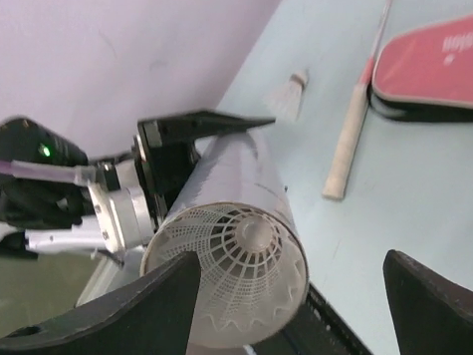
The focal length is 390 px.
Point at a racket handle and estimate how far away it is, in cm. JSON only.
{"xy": [351, 133], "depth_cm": 53.4}
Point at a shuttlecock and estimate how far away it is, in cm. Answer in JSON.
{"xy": [282, 102], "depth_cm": 64.3}
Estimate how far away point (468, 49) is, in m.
0.457
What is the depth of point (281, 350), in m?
0.541
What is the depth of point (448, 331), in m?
0.089
